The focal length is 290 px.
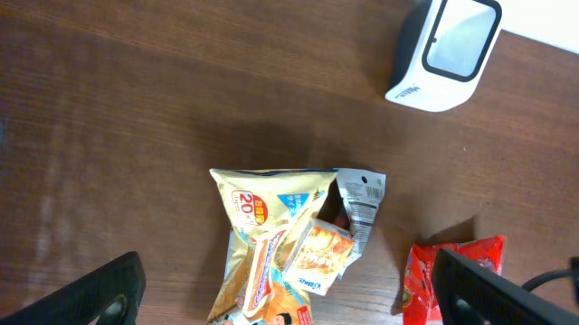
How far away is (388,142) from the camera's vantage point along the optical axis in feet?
1.258

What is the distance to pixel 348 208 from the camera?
0.334 m

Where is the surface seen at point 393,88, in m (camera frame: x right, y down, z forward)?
(0.125, -0.092, 0.356)

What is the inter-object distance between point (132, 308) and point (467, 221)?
439 millimetres

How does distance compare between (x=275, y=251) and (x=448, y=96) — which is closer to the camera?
(x=275, y=251)

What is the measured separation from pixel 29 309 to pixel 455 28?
0.384 metres

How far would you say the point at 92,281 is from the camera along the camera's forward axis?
7.2 centimetres

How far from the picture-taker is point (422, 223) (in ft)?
1.295

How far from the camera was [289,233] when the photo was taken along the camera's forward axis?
0.302 metres

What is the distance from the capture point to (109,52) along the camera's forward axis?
314mm

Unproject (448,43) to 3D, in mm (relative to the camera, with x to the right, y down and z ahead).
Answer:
(171, -130, 316)

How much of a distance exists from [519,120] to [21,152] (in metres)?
0.629

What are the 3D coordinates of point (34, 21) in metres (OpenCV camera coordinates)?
(-0.263, -0.147, 0.300)

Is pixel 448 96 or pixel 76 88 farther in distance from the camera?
pixel 448 96

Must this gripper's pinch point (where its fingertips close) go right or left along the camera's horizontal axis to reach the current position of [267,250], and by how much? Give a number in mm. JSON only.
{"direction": "left", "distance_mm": 21}

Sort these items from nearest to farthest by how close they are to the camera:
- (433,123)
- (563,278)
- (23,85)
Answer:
1. (23,85)
2. (433,123)
3. (563,278)

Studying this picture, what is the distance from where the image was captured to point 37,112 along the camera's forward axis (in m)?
0.300

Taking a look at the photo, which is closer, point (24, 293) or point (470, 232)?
point (24, 293)

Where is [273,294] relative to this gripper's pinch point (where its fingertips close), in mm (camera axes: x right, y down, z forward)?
(-18, 111, 225)

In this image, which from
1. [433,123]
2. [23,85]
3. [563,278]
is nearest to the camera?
[23,85]

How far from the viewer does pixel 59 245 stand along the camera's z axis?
0.305 m

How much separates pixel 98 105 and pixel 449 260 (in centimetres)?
35.1

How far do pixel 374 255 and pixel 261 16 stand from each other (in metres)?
0.329

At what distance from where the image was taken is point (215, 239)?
33.9 cm

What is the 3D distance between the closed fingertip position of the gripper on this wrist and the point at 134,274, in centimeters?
4.7

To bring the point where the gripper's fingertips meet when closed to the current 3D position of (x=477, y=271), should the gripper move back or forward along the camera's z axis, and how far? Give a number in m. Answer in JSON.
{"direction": "back", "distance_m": 0.018}

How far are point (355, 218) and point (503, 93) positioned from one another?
0.989 ft
